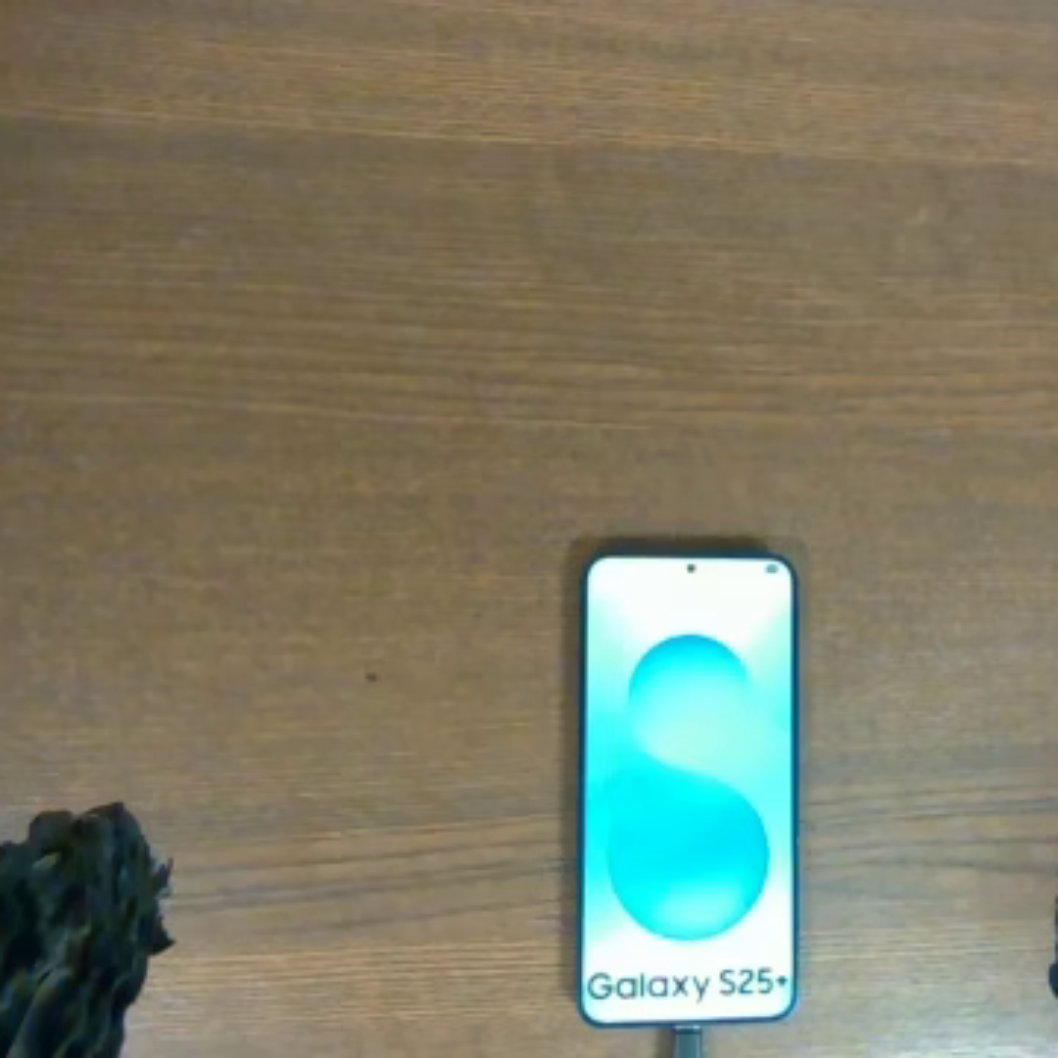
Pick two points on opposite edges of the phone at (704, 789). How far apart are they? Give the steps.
Physical size ≈ 7.4 cm
Endpoints: (583, 789), (797, 789)
Apparent size = 797 - 583 = 214 px
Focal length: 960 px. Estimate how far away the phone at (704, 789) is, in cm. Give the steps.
Distance from the camera = focal length × physical size / apparent size = 960 × 7.4 / 214 = 33.2 cm
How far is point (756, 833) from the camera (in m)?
0.327
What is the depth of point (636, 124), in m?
0.355
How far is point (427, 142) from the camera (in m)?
0.344
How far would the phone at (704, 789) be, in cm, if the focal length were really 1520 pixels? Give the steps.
Distance from the camera = focal length × physical size / apparent size = 1520 × 7.4 / 214 = 52.6 cm
